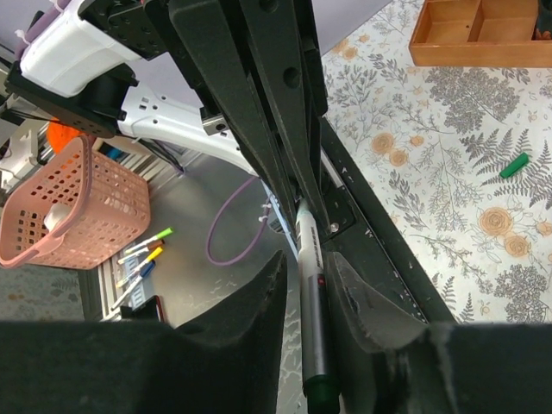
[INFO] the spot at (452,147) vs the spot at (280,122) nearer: The spot at (280,122).
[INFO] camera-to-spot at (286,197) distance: 188 mm.
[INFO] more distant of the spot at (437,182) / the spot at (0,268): The spot at (0,268).
